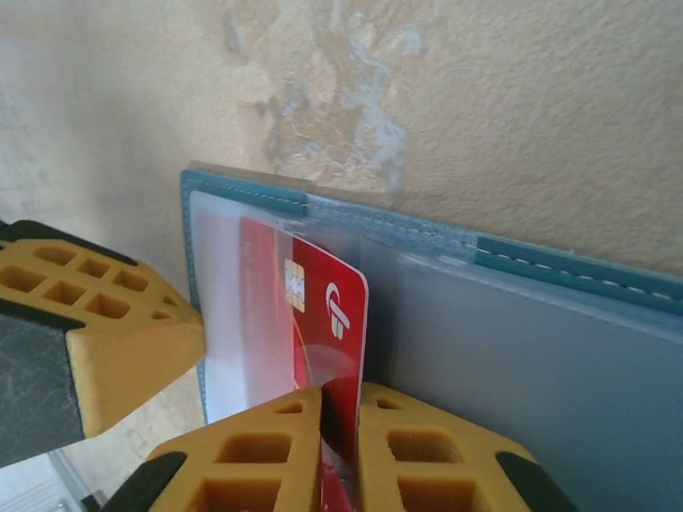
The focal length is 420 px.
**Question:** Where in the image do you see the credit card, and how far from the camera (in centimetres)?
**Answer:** (333, 309), 8 cm

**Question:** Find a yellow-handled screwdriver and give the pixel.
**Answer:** The camera can't see the yellow-handled screwdriver from here.

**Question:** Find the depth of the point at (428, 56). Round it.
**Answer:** 7 cm

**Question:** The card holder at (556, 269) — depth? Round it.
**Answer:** 7 cm

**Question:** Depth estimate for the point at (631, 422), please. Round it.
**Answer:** 6 cm

